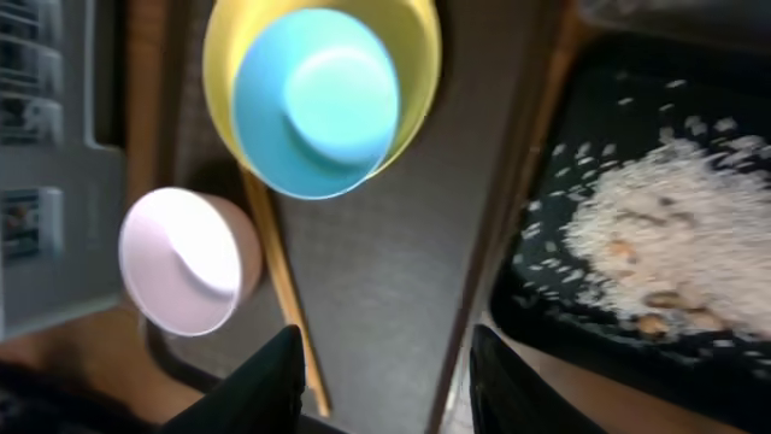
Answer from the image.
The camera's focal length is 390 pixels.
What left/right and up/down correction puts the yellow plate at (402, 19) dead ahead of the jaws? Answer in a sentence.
Translate 13mm to the right and 82mm up.
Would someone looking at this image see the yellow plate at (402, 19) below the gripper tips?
No.
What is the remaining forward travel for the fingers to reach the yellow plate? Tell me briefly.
Approximately 227mm.
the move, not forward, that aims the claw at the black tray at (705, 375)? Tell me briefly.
205mm to the right and 123mm down.
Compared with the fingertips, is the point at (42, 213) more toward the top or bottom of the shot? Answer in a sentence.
The point at (42, 213) is closer to the top edge than the fingertips.
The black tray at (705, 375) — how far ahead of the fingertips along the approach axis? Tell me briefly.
111mm in the pointing direction.
